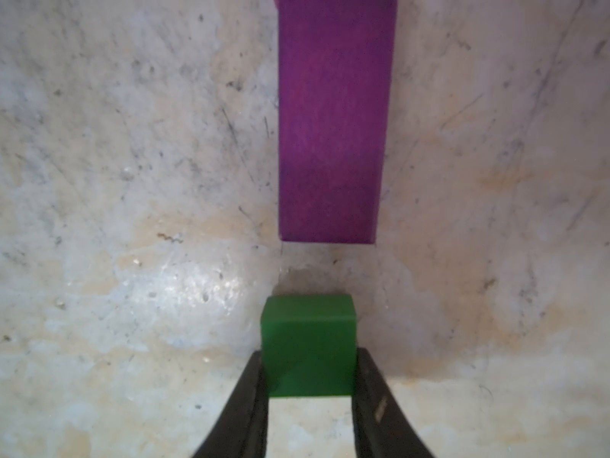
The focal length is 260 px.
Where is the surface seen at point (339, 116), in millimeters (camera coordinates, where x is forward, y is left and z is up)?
(68, -9, 28)

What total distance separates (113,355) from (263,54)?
0.392ft

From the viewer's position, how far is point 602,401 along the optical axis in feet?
0.355

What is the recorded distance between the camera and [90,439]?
4.50 inches

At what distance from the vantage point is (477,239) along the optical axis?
0.092 meters

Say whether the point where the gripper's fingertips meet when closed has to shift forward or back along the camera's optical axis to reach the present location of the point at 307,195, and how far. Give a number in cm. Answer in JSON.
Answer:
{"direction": "back", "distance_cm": 2.3}

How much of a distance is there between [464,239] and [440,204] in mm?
15

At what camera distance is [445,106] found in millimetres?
81

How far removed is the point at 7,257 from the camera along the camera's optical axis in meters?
0.094

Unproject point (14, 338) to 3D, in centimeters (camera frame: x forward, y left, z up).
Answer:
(10.2, 11.5, -4.0)

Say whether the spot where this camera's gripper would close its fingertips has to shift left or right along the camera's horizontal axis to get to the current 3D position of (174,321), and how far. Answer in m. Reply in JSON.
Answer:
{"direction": "left", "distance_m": 0.052}

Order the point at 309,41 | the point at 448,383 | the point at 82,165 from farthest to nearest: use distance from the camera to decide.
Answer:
the point at 448,383
the point at 82,165
the point at 309,41

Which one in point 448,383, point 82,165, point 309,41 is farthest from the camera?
point 448,383

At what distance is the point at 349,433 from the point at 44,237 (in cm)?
14.0

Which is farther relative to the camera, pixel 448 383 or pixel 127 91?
pixel 448 383

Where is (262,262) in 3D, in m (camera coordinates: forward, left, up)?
(0.094, 0.016, -0.011)

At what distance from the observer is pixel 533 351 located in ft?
0.337

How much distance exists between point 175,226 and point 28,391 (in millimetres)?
97

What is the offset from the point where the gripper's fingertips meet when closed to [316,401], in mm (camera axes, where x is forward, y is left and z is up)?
(13, -4, -18)

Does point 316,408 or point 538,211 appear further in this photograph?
point 316,408

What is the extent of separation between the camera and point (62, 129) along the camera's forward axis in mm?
83

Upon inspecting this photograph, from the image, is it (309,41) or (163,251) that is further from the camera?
(163,251)

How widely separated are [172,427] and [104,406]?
0.097 feet

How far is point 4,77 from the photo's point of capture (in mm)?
80

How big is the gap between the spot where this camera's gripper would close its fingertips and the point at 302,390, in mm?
8

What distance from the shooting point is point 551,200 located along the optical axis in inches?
3.48

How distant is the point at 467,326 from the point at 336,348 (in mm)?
55
